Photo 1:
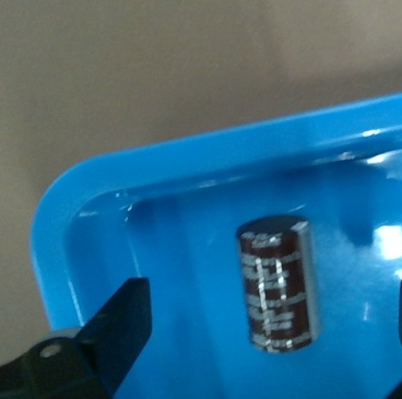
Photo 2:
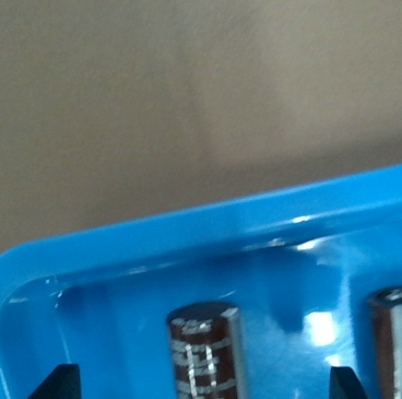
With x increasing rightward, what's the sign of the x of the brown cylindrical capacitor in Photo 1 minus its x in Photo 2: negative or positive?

positive

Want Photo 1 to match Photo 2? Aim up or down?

up

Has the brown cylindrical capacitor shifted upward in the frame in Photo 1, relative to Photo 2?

yes

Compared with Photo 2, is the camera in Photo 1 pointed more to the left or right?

left

